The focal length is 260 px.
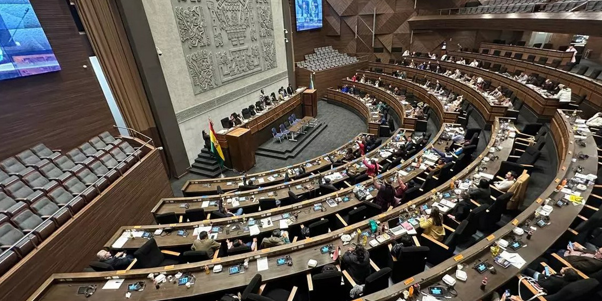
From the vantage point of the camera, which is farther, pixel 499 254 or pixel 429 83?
pixel 429 83

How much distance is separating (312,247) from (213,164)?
6824mm

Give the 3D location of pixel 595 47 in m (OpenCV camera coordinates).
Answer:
(13.39, -4.67, 11.73)

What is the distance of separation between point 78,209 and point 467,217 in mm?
7678

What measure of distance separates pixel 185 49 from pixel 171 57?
70cm

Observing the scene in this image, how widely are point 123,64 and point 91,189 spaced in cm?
437

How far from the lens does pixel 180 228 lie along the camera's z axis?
18.2 feet

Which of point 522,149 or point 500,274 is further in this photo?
point 522,149

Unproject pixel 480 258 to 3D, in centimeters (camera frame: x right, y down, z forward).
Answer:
(276, 167, 400)

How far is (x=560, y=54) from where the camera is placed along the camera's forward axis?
37.6 feet

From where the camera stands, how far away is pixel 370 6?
18956mm

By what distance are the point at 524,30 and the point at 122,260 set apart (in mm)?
17711

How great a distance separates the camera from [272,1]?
13.7 meters

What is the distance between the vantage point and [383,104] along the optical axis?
547 inches

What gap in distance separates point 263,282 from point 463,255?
310cm

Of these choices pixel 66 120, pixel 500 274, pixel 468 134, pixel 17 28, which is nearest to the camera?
pixel 500 274

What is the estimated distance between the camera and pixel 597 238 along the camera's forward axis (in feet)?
14.2

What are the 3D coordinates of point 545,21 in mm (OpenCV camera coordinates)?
(10327, -5443, 10893)

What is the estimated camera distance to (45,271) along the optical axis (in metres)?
4.39

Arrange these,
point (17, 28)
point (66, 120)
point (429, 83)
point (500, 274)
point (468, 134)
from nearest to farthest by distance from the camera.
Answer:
point (500, 274)
point (17, 28)
point (66, 120)
point (468, 134)
point (429, 83)

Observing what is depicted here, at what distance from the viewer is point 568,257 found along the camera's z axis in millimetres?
3884

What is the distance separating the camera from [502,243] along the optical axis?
4174 mm

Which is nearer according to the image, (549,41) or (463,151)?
(463,151)
